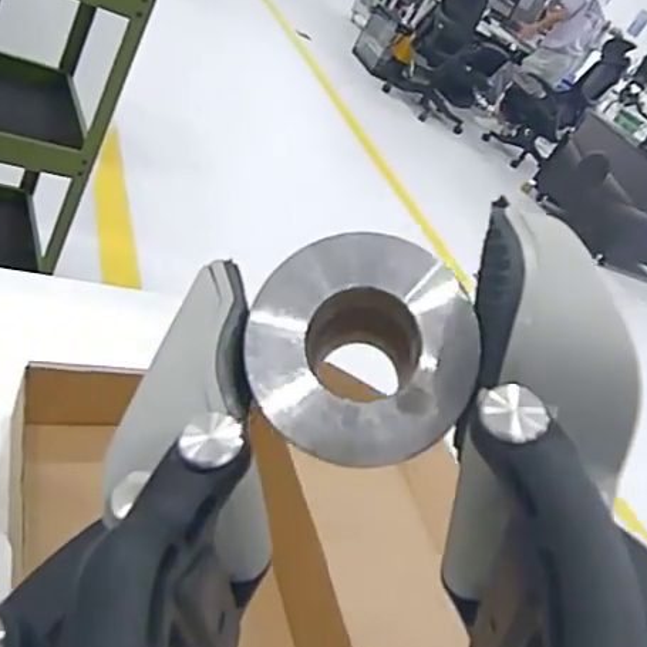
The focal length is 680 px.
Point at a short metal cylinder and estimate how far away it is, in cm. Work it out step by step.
Location: (431, 326)
Endpoints: (245, 349), (479, 349)
Span in pixels = 479 − 245 = 234 px
Physical span ≈ 3.8 cm
Distance = focal length × physical span / span in pixels = 680 × 3.8 / 234 = 11.0 cm
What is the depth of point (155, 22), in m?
3.08
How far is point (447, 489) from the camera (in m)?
0.73
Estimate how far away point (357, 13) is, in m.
4.96
